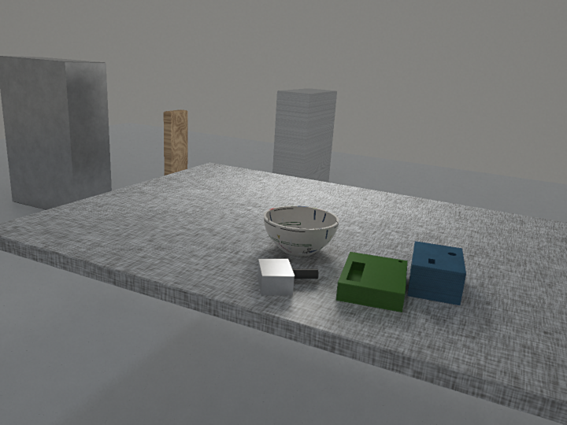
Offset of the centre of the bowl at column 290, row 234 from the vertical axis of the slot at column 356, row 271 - 17 cm
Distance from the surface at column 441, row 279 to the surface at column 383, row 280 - 9 cm
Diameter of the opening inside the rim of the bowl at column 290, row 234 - 13 cm
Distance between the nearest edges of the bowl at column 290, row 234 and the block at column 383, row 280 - 5 cm
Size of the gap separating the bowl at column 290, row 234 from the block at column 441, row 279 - 14 cm
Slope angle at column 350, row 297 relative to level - 90°
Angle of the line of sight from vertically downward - 72°
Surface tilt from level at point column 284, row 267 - 0°
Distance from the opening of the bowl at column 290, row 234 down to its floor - 6 cm
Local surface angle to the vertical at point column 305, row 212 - 9°
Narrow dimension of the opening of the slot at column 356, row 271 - 2 cm
